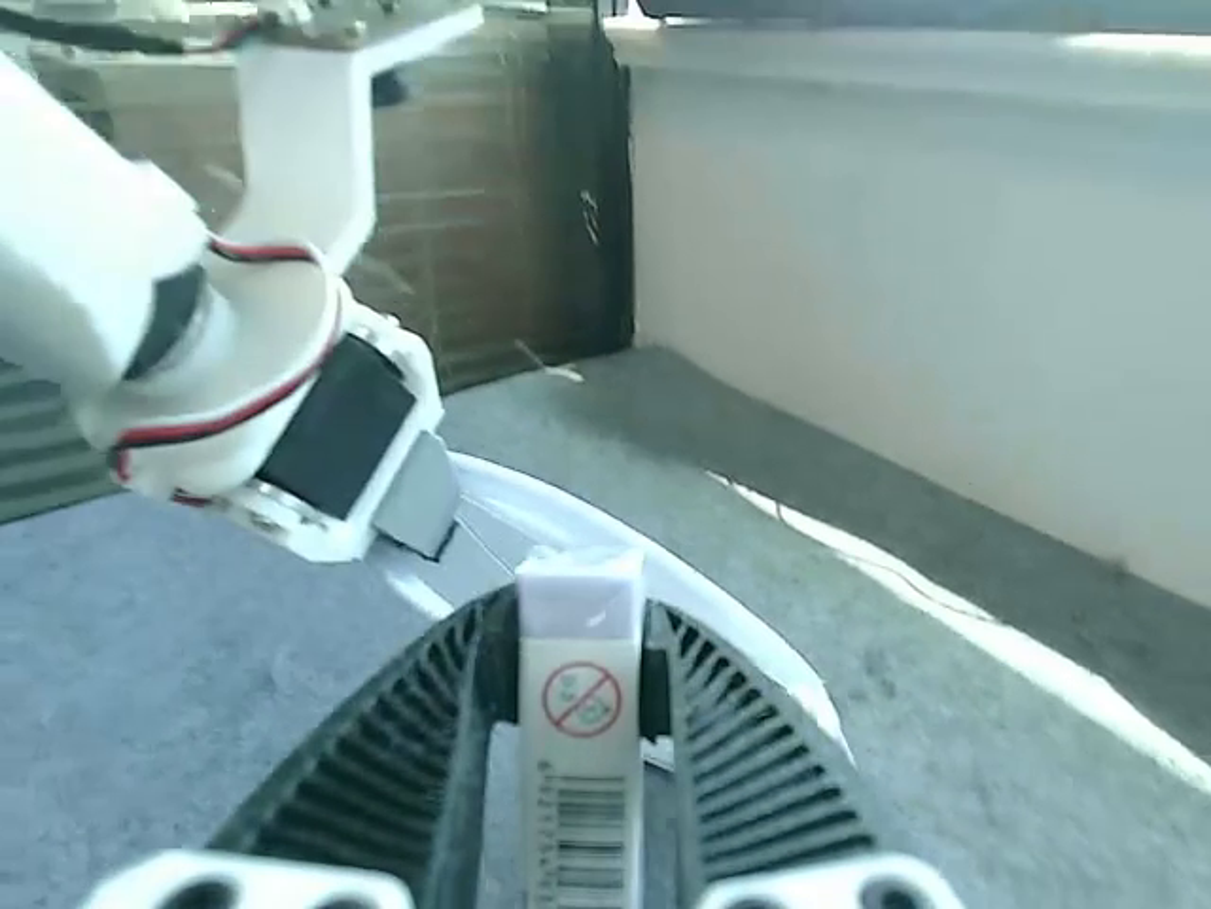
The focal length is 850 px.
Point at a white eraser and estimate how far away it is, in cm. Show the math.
Pixel: (574, 756)
Opposite edges: (519, 729), (640, 729)
Size in the image = 640 - 519 = 121 px
Real size ≈ 1.7 cm
Depth = focal length · real size / size in the image = 850 · 1.7 / 121 = 11.9 cm
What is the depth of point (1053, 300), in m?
0.456
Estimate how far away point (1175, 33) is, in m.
0.348
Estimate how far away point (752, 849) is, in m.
0.082
